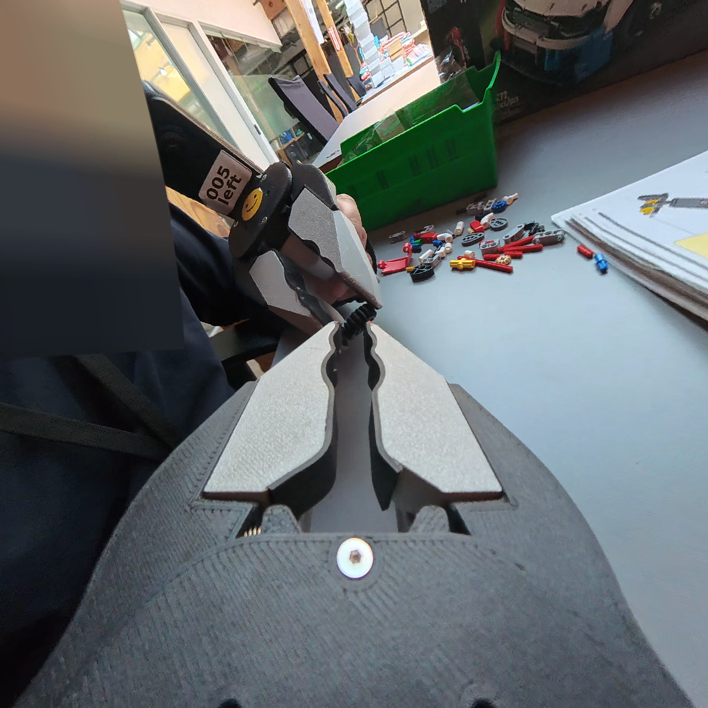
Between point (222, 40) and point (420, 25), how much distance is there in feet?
9.740

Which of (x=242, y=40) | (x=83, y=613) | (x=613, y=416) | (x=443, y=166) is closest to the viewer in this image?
(x=83, y=613)

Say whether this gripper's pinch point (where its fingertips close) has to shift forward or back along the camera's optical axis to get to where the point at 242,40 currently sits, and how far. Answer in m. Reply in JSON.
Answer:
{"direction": "forward", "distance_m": 4.435}

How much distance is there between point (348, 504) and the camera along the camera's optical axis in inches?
7.26

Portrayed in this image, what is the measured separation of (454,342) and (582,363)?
0.268 feet

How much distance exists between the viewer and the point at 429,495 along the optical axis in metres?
0.065

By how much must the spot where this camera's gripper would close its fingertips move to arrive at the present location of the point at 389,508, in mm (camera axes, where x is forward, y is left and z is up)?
(18, -21, -103)

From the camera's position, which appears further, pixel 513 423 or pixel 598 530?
pixel 513 423

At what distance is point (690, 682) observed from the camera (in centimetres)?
9.2

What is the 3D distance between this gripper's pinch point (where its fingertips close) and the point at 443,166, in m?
0.326

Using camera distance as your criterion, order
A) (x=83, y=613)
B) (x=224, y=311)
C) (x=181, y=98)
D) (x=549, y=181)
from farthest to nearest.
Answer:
(x=181, y=98) > (x=224, y=311) > (x=549, y=181) > (x=83, y=613)

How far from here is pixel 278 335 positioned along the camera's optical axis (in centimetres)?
41.0

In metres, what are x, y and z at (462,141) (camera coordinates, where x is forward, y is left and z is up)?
(0.342, -0.125, 0.244)

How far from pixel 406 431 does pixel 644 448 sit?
0.133m

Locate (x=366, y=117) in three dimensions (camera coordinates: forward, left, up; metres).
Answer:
(0.927, -0.040, 0.738)

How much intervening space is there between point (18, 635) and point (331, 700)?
266mm

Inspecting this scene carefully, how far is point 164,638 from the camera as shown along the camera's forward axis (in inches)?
1.63

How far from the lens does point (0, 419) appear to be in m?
0.171

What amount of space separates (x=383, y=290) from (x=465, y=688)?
320 mm

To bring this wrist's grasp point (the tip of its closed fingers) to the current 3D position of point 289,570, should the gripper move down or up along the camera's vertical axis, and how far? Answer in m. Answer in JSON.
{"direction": "down", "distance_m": 0.049}

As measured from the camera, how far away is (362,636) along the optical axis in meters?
0.042

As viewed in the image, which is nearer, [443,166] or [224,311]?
[443,166]

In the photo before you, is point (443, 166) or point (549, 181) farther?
point (443, 166)

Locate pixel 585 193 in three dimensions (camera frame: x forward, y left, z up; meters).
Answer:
(0.279, -0.218, 0.150)

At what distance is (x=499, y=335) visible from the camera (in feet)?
0.709

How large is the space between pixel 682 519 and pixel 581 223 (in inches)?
8.57

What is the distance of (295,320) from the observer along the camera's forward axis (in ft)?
0.562
